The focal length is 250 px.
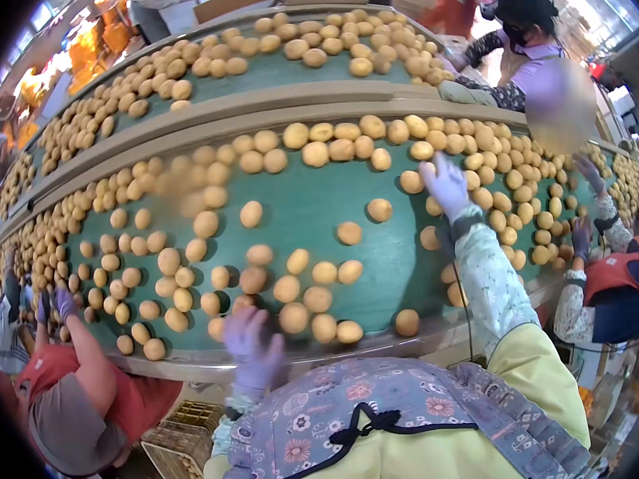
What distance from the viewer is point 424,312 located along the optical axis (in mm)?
514

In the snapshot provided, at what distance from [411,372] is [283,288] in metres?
0.306

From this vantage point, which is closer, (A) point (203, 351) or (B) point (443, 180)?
(B) point (443, 180)

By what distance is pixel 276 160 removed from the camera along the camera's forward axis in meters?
0.517

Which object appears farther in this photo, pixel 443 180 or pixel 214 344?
pixel 214 344

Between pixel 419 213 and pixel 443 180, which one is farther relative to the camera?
pixel 419 213

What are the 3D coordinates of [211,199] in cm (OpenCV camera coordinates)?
(-24.7, -8.9, 51.5)

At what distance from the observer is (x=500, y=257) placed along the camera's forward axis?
325 mm

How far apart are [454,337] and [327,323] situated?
291mm

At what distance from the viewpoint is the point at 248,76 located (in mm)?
595

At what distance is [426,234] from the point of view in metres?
0.509

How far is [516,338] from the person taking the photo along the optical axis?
0.708ft

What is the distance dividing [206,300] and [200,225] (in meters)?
0.164

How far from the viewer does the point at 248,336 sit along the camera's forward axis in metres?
0.390

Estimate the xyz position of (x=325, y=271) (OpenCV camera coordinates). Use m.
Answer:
(0.012, 0.064, 0.488)

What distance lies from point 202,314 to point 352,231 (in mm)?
404

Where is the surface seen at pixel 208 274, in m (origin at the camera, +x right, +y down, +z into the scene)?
(-0.263, 0.081, 0.532)

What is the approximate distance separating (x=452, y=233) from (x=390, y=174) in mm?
227

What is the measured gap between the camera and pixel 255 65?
59.1cm

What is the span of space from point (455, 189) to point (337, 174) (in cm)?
27.6

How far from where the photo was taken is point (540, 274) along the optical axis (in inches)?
21.33
